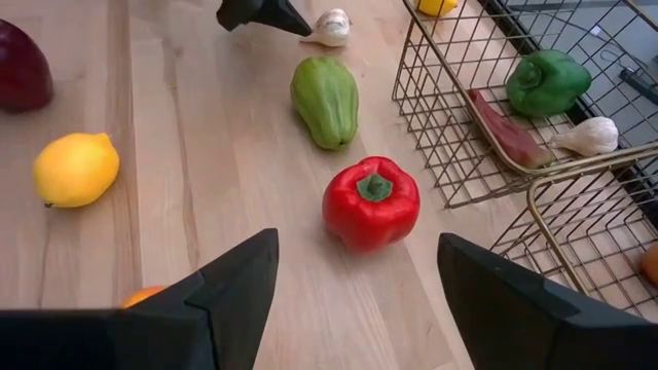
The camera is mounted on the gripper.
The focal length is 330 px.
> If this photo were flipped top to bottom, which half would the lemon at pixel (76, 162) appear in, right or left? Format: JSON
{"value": "left"}
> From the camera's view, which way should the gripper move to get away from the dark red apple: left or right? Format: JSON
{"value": "right"}
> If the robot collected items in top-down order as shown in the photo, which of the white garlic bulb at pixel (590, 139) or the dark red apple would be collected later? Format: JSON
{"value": "the white garlic bulb"}
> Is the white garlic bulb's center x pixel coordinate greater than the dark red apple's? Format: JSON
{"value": "yes"}
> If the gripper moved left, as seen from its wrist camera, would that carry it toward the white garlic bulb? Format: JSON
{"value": "no"}
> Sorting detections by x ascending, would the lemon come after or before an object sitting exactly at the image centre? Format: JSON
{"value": "before"}
